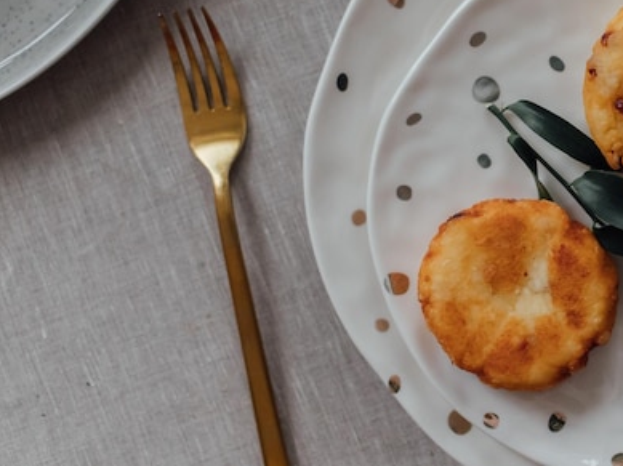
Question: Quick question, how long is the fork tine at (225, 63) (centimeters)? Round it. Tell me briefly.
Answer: 4 centimetres end to end.

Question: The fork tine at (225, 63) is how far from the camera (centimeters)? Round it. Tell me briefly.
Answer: Around 55 centimetres.

